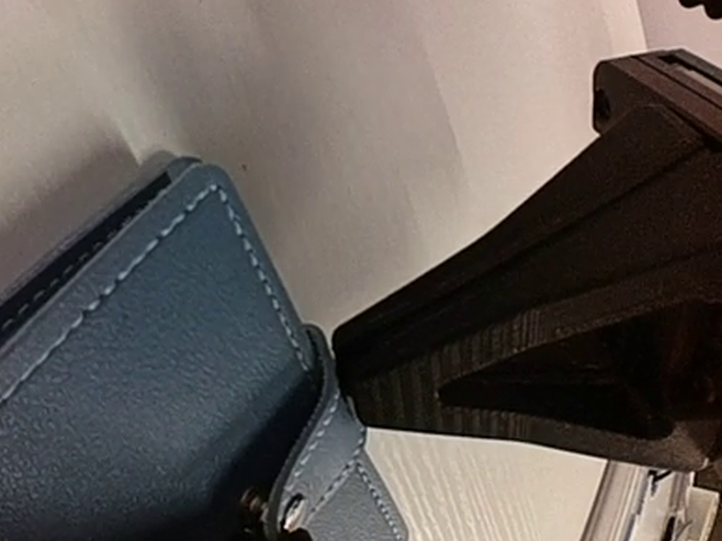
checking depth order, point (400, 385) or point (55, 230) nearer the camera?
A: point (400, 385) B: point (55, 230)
B
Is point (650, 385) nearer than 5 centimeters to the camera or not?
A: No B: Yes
A
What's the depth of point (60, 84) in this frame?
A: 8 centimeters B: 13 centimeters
A
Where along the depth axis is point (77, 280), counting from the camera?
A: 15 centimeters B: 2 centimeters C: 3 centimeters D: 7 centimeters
D
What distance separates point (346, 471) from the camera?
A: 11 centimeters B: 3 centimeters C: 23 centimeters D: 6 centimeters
A
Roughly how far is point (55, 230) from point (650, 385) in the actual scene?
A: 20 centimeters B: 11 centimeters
B
